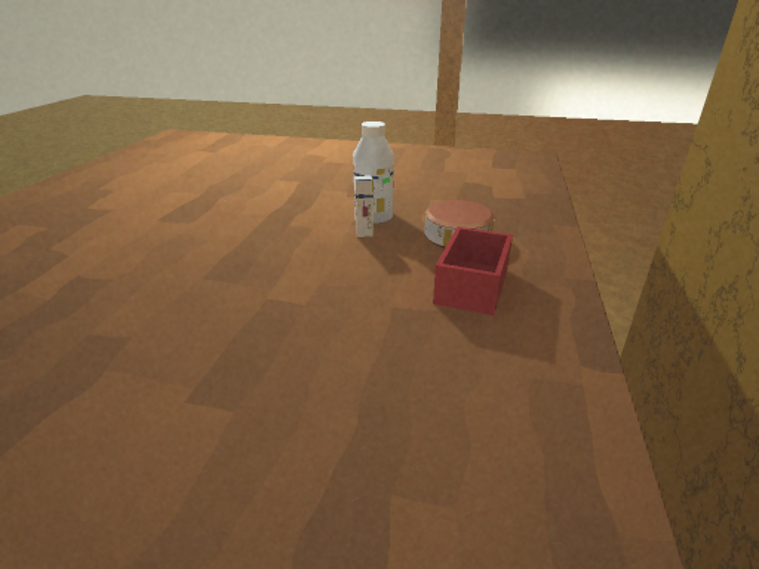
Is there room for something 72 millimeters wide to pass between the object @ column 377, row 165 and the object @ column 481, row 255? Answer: Yes
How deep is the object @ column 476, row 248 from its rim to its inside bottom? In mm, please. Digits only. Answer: 39
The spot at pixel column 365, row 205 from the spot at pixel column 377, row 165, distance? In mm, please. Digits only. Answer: 60
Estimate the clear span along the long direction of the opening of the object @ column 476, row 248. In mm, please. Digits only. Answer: 85
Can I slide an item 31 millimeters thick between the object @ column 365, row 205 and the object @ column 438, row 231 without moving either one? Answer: Yes
